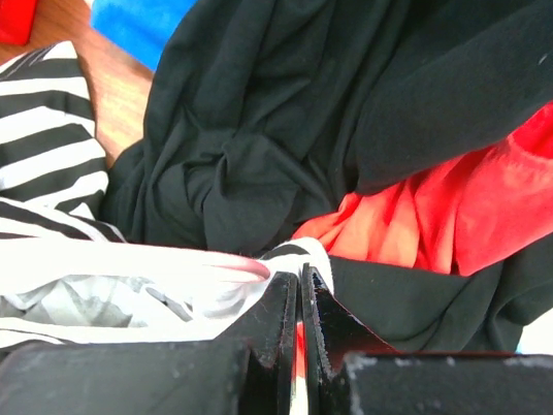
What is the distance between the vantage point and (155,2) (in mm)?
373

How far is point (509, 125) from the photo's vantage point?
0.476 ft

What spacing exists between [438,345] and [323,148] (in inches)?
6.93

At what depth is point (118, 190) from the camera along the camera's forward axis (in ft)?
1.24

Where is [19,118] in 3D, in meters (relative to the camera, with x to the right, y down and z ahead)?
(-0.222, -0.077, 0.367)

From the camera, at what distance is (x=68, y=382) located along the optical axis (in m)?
0.03

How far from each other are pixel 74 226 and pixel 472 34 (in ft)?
0.87

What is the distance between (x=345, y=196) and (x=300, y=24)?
0.461ft

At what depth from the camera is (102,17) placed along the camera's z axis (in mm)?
366

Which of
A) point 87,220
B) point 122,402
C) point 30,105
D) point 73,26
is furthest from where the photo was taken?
point 73,26

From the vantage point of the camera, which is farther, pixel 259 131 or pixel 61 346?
pixel 259 131

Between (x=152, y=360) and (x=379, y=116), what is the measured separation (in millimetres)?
206

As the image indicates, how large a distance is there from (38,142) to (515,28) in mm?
378

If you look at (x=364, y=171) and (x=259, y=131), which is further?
(x=259, y=131)

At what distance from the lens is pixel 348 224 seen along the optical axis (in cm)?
32.1

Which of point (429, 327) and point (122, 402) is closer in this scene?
point (122, 402)

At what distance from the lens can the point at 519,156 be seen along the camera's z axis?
17.8 centimetres

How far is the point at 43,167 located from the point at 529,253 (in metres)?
0.40

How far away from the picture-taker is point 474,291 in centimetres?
29.4

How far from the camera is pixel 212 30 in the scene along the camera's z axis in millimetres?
285

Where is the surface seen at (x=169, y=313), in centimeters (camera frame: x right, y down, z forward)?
(-4.8, 4.8, 18.5)

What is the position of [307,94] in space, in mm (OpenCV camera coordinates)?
(24, -83, 303)

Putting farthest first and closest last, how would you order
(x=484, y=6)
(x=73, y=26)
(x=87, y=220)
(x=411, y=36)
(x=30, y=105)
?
(x=73, y=26), (x=30, y=105), (x=87, y=220), (x=411, y=36), (x=484, y=6)
